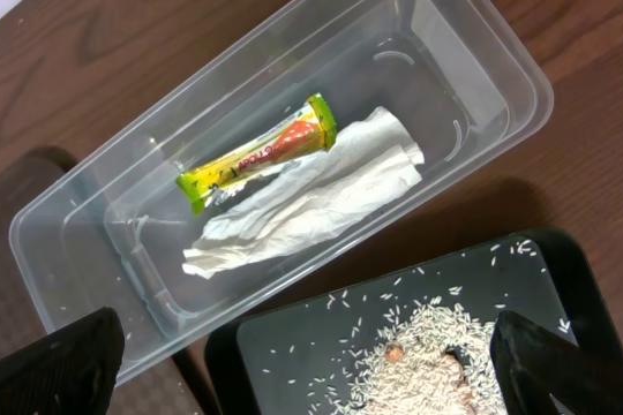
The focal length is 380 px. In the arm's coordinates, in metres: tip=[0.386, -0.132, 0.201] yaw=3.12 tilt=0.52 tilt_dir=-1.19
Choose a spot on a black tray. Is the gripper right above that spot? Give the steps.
Black tray: pixel (542, 283)
Spot straight below the gripper: (361, 260)
Error right in the picture ~ 0.130 m
Error up in the picture ~ -0.013 m
Picture right, in the arm's axes = (cos(yaw), sin(yaw)) = (cos(3.12), sin(3.12)) = (-1.000, 0.022)
Picture up, in the arm's axes = (-sin(yaw), cos(yaw)) = (-0.022, -1.000)
Move = error right * picture right + error up * picture up = 0.130 * (-1.000, 0.022) + (-0.013) * (-0.022, -1.000) = (-0.130, 0.016) m
Target = tip + move = (0.386, -0.132) + (-0.130, 0.016) = (0.256, -0.116) m
Distance to move = sqrt((-0.130)**2 + 0.016**2) = 0.131 m
Lined up (within 0.02 m)? 0.131 >= 0.02, so no
